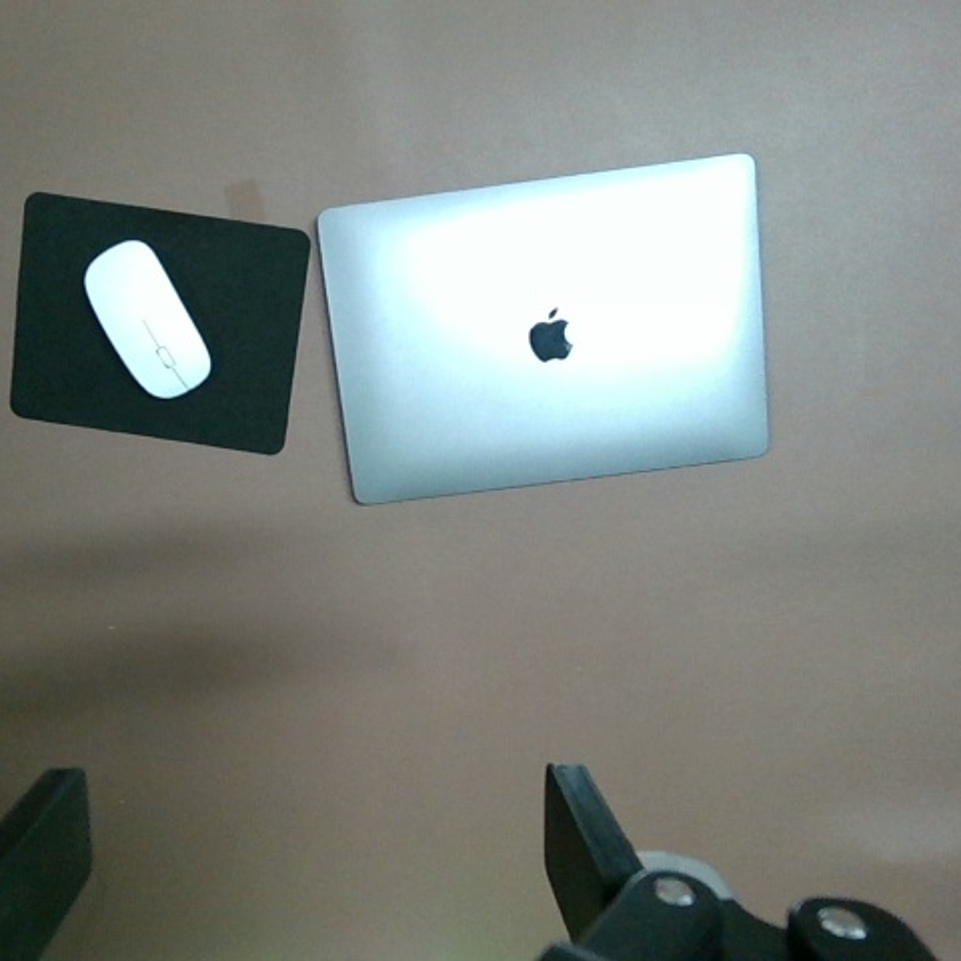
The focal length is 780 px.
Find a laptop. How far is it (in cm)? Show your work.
Position in the image: (543, 331)
Opposite edges: (335, 357), (760, 304)
Size in the image = √((760 − 335)² + (357 − 304)²) = 428 px
Real size ≈ 30.2 cm
Distance = focal length × real size / size in the image = 780 × 30.2 / 428 = 55.0 cm
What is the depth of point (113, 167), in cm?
54.3
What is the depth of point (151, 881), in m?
0.634
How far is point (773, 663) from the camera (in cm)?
58.9
